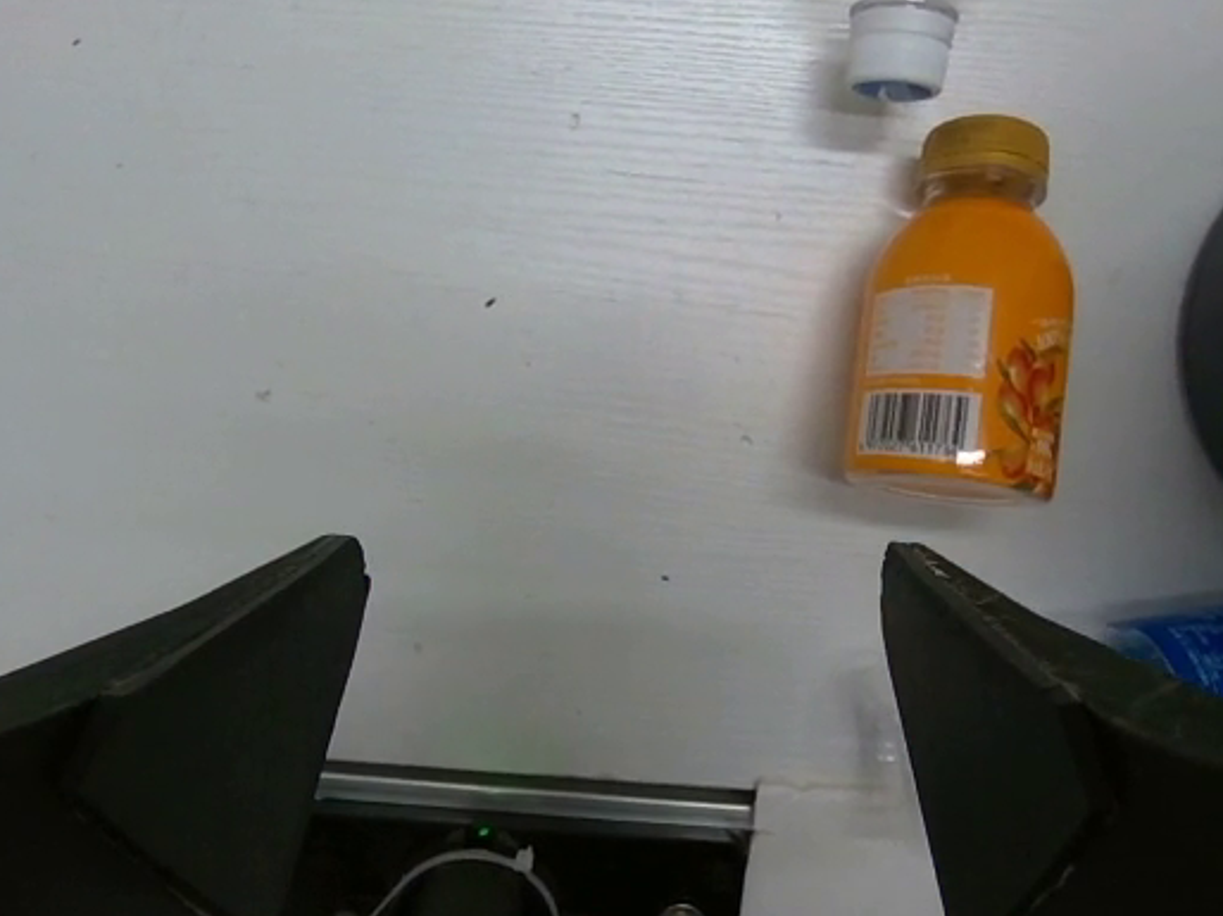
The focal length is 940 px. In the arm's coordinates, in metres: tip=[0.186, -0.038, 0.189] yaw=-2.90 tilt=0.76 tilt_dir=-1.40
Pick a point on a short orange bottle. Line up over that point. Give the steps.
Short orange bottle: at (962, 365)
Going straight down, the gripper lands at: (603, 440)
Offset right in the picture ≈ 0.101 m
Offset up in the picture ≈ 0.029 m
Picture right, in the arm's axes = (cos(yaw), sin(yaw)) = (cos(-2.90), sin(-2.90)) = (-0.971, -0.239)
Picture up, in the arm's axes = (-sin(yaw), cos(yaw)) = (0.239, -0.971)
Move = offset right × picture right + offset up × picture up = 0.101 × (-0.971, -0.239) + 0.029 × (0.239, -0.971) = (-0.091, -0.052) m
New position = tip + move = (0.186, -0.038) + (-0.091, -0.052) = (0.095, -0.090) m
Length of the move = √((-0.091)² + (-0.052)²) = 0.105 m
Lined up before the move (within 0.02 m)? 0.105 ≥ 0.02, so no
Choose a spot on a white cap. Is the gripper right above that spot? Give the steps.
White cap: at (898, 39)
Going straight down, the gripper lands at: (603, 440)
Offset right in the picture ≈ 0.086 m
Offset up in the picture ≈ 0.123 m
Picture right, in the arm's axes = (cos(yaw), sin(yaw)) = (cos(-2.90), sin(-2.90)) = (-0.971, -0.239)
Picture up, in the arm's axes = (-sin(yaw), cos(yaw)) = (0.239, -0.971)
Move = offset right × picture right + offset up × picture up = 0.086 × (-0.971, -0.239) + 0.123 × (0.239, -0.971) = (-0.054, -0.140) m
New position = tip + move = (0.186, -0.038) + (-0.054, -0.140) = (0.132, -0.178) m
Length of the move = √((-0.054)² + (-0.140)²) = 0.150 m
Lined up (within 0.02 m)? 0.150 ≥ 0.02, so no
